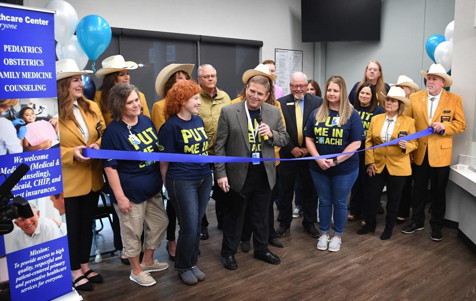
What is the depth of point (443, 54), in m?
4.74
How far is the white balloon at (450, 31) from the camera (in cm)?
483.0
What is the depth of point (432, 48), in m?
5.42
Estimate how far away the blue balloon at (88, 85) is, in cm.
359.2
